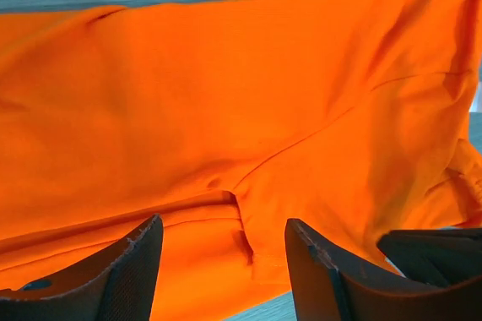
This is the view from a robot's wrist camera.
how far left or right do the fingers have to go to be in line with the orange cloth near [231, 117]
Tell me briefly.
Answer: Just about 0.003 m to the right.
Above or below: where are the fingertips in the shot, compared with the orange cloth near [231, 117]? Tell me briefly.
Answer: The fingertips appear below the orange cloth near [231, 117] in the shot.
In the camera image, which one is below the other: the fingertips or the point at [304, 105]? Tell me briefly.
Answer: In the camera image, the fingertips are below the point at [304, 105].
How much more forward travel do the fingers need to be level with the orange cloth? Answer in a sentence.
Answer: I'd say 0.076 m.
